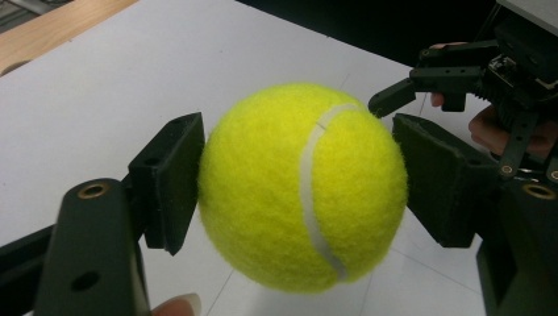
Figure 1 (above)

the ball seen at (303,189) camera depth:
5.9 cm
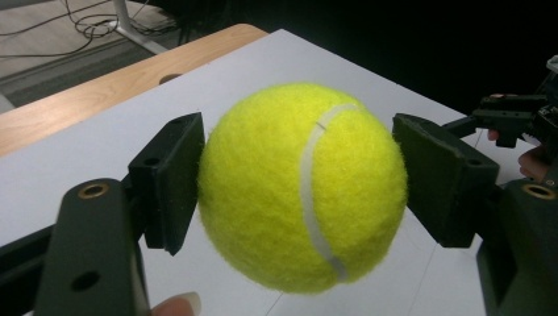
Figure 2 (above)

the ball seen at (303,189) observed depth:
6.0 cm
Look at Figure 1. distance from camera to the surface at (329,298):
20.2 cm
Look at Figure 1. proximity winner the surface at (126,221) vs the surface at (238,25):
the surface at (126,221)
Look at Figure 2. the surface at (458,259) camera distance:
27.9 cm
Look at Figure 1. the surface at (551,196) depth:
6.7 cm
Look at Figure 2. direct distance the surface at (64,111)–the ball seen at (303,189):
43.6 cm
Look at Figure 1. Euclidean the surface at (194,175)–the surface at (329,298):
15.7 cm
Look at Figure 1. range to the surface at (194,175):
9.3 cm
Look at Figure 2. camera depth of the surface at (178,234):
8.2 cm
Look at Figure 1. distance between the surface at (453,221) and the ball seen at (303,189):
4.8 cm
